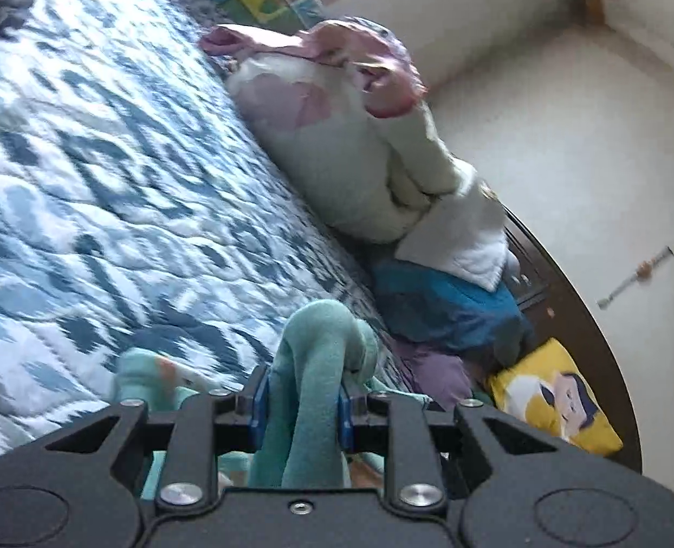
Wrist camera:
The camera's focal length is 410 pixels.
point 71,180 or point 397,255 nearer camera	point 71,180
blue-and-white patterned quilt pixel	45,167
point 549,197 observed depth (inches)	55.2
